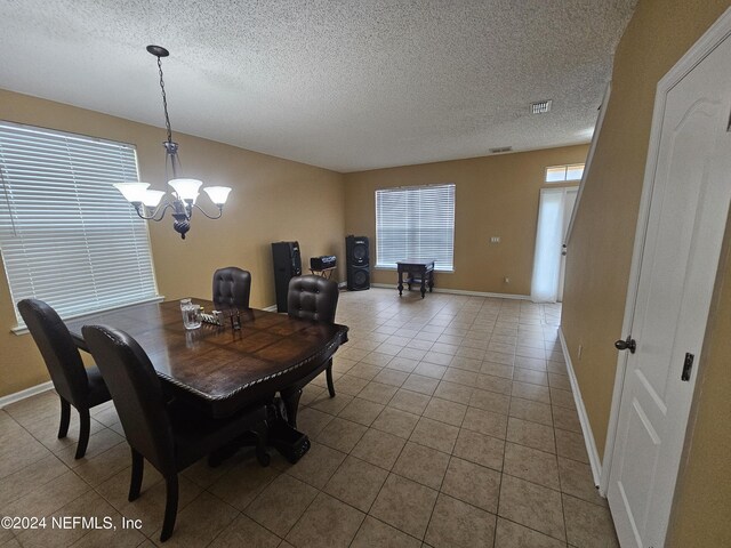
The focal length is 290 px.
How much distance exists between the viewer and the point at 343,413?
2.25m

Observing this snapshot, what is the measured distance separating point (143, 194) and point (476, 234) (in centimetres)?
510

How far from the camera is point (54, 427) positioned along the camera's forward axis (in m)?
2.17

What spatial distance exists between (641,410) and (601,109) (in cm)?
211

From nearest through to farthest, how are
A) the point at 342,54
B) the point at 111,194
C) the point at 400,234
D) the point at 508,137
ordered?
the point at 342,54 → the point at 111,194 → the point at 508,137 → the point at 400,234

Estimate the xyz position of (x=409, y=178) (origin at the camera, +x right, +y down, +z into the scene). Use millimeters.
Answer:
(897, -1945, 5965)

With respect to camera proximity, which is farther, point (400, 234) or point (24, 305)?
point (400, 234)

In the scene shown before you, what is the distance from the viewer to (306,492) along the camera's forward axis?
62.9 inches

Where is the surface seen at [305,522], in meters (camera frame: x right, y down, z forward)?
(-0.29, 1.22, 1.44)

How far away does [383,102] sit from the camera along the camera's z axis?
282cm

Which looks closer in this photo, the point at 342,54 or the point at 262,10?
the point at 262,10

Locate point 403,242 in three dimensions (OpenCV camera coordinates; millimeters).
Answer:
(834, -685, 6379)

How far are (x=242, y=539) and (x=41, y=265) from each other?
2956 mm

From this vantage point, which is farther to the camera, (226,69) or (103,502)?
(226,69)

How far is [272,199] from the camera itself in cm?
483

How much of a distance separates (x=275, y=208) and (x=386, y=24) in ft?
11.7

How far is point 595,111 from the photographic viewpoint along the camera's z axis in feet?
10.3

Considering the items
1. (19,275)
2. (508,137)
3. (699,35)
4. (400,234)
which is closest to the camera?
(699,35)

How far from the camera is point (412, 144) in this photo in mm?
4328

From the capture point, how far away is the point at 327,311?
2.28m

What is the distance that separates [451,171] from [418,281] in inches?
86.9

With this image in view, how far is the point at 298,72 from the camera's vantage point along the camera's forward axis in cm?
225

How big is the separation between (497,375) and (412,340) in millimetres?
1086
